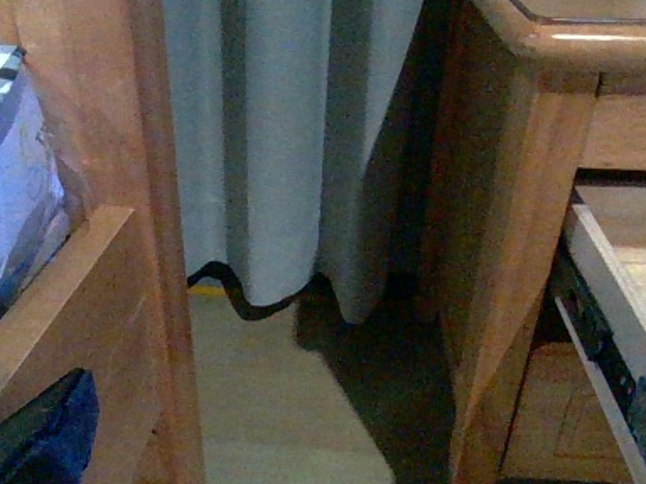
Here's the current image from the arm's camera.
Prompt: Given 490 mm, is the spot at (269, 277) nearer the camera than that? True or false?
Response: False.

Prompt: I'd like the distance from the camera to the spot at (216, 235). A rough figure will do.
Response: Close to 918 mm.

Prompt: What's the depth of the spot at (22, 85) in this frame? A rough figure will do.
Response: Depth: 318 mm.

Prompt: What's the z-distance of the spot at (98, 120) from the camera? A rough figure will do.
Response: Estimated at 351 mm.

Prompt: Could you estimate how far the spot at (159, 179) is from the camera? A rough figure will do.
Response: Estimated at 403 mm.

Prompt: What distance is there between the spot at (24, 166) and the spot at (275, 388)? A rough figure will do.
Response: They're about 571 mm apart.

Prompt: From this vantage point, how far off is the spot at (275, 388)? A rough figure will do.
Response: Roughly 829 mm.

